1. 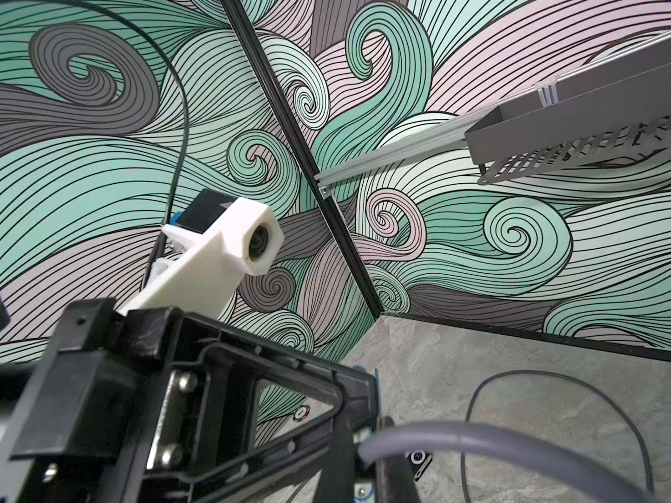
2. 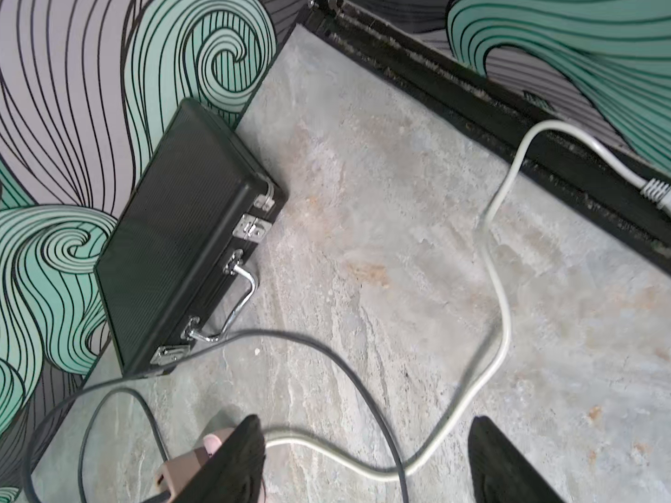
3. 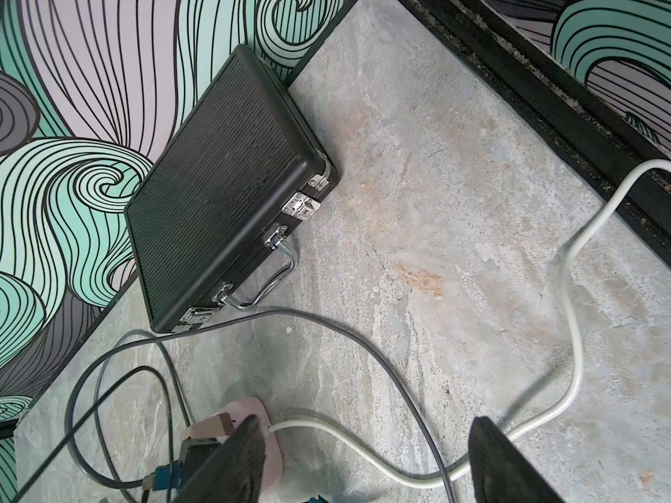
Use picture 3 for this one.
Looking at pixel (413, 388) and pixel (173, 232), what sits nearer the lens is pixel (413, 388).
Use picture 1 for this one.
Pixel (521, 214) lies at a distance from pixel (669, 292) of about 22.0 cm.
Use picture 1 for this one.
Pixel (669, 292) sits 40.5 cm from the camera.
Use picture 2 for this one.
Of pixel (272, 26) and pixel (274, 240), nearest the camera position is pixel (274, 240).
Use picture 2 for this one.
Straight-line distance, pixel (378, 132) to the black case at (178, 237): 27.0 cm.
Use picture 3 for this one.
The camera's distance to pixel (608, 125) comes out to 24.7 cm.
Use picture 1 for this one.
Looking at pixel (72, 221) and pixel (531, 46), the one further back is pixel (72, 221).
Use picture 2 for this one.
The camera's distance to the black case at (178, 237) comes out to 40.3 cm.
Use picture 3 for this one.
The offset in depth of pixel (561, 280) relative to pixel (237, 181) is -13.3 cm.
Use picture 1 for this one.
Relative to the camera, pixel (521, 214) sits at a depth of 49.9 cm.
